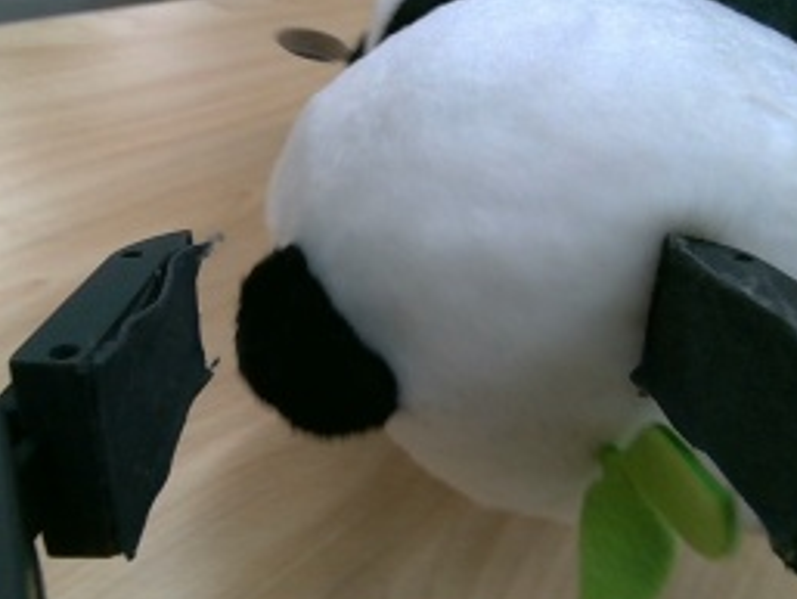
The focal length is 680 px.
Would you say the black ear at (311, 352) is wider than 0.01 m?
Yep

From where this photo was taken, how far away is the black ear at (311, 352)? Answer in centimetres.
About 13.8 cm

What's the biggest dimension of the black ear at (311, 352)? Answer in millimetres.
About 40 mm

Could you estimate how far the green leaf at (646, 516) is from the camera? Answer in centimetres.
About 12.6 cm

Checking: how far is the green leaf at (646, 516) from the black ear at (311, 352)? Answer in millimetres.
About 71 mm

